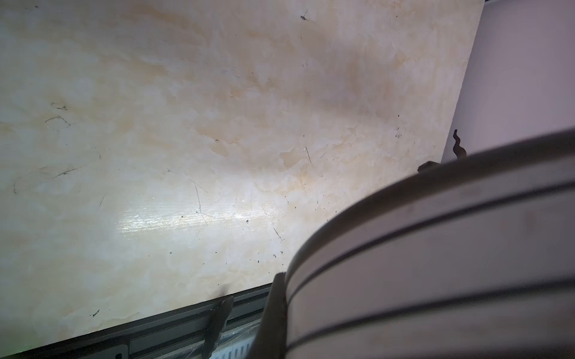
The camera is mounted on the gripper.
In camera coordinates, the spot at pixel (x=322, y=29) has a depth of 311mm.
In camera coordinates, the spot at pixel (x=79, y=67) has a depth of 187mm.
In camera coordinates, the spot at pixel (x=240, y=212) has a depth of 306mm.
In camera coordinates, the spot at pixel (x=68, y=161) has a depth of 197mm.
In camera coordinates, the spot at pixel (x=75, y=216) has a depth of 208mm.
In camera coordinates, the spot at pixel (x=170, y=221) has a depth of 258mm.
